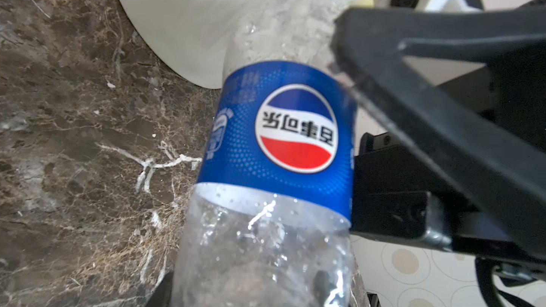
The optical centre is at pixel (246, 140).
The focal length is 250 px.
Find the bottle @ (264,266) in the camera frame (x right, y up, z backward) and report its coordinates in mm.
(5, -29, -64)
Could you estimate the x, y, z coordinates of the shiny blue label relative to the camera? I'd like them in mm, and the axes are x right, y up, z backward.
(10, 2, -71)
